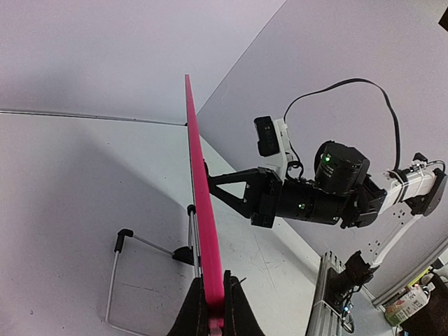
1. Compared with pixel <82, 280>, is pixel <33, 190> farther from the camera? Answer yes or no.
Yes.
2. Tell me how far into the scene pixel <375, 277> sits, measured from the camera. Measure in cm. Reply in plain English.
Approximately 68.0 centimeters.
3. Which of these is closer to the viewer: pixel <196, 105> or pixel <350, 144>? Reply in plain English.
Pixel <350, 144> sits closer.
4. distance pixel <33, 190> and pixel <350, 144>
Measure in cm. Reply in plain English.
approx 84.6 centimeters
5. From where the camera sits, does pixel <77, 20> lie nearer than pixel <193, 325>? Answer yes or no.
No.
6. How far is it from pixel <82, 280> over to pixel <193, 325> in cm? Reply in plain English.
Close to 26.6 centimeters.
